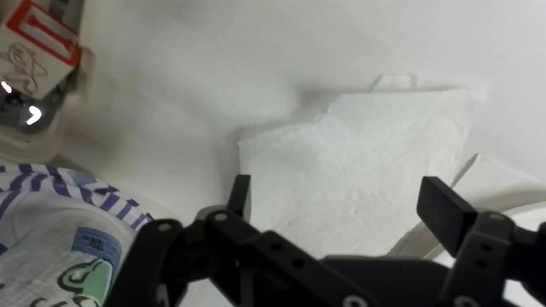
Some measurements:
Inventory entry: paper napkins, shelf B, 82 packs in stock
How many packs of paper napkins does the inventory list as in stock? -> The inventory lists 82 packs of paper napkins in stock.
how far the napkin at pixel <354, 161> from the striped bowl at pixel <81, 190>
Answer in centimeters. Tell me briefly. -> Close to 17.7 centimetres.
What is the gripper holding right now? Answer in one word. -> Nothing
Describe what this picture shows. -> A black gripper is open over a white surface with a white napkin on it, next to a round item with a striped rim and a container holding a red and white box.
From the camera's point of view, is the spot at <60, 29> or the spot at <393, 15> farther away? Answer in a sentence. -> The spot at <393, 15> lies farther out.
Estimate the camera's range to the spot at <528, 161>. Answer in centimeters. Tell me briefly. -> Somewhere near 23.4 centimetres.
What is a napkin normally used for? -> A napkin is normally used for wiping the mouth and hands or cleaning up small spills.
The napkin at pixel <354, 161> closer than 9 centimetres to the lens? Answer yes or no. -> no
